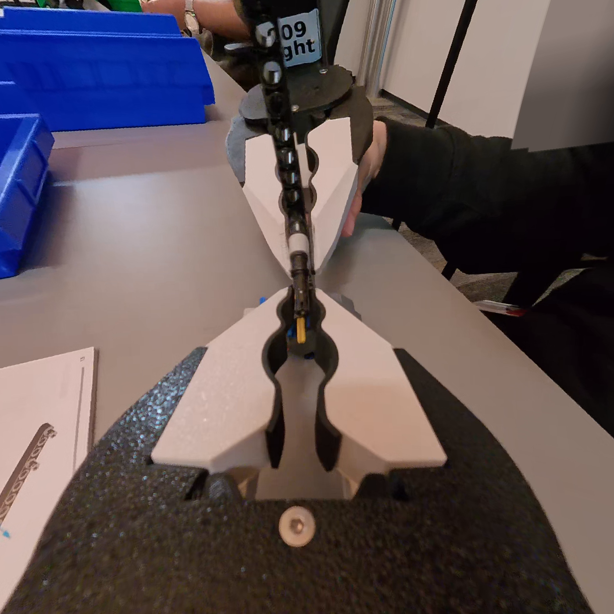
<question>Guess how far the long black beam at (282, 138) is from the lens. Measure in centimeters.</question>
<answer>Around 11.2 cm</answer>
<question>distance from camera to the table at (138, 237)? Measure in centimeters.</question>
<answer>Around 27.5 cm</answer>
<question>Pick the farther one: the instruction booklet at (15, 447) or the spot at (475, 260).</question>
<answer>The spot at (475, 260)</answer>
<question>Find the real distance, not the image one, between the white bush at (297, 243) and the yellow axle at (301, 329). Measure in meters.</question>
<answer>Around 0.039 m</answer>
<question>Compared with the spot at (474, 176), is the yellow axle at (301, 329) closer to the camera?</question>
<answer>Yep</answer>
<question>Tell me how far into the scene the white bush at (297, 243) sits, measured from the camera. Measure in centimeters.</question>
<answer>Around 13.5 cm</answer>
